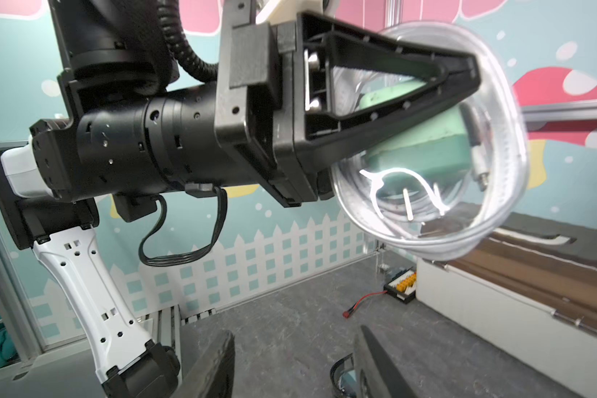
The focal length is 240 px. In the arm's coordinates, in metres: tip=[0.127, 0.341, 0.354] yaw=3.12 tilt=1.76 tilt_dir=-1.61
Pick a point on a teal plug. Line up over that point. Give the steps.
Teal plug: at (417, 150)
Where the gripper would land: below the image
Offset right in the image ~ 0.059 m
Offset up in the image ~ 0.029 m
Image right, in the arm's axes = (cos(yaw), sin(yaw)) = (cos(3.12), sin(3.12)) = (-1.000, 0.022)
Image up, in the arm's axes = (-sin(yaw), cos(yaw)) = (-0.022, -1.000)
Move = offset right * image right + offset up * image up = 0.059 * (-1.000, 0.022) + 0.029 * (-0.022, -1.000) = (-0.060, -0.028) m
Target = tip + move = (0.127, 0.341) + (-0.060, -0.028) = (0.067, 0.313) m
Length of the move = sqrt((-0.060)**2 + (-0.028)**2) = 0.066 m
Lined up already (within 0.02 m)? 0.066 >= 0.02, so no
